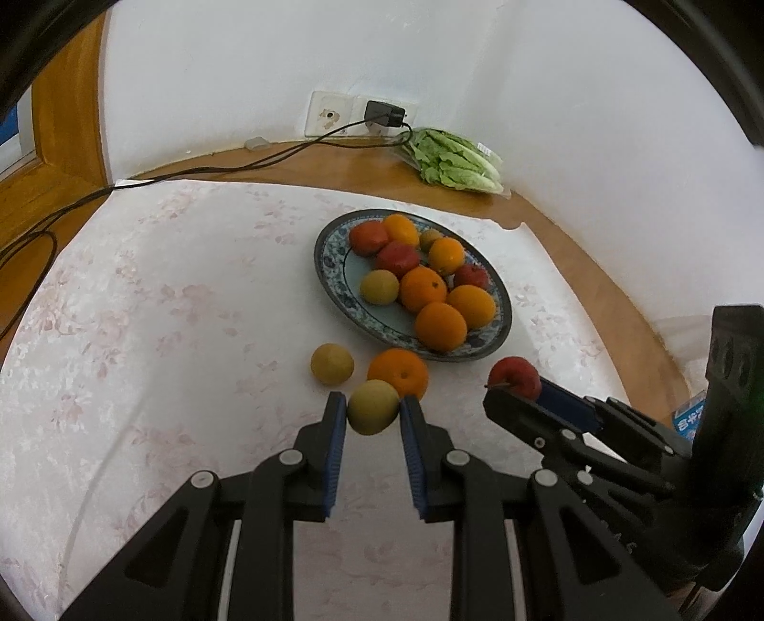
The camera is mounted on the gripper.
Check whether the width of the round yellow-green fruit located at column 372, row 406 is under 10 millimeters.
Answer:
nope
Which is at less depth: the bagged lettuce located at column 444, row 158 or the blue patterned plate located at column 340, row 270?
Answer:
Looks like the blue patterned plate.
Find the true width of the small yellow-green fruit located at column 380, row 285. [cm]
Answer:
I'd estimate 2.8 centimeters.
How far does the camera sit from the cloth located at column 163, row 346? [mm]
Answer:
Its depth is about 153 millimeters.
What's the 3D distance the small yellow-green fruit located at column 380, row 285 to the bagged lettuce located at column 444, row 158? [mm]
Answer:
Best guess: 350 millimeters.
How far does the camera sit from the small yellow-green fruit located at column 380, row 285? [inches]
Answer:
Estimated at 8.0 inches.
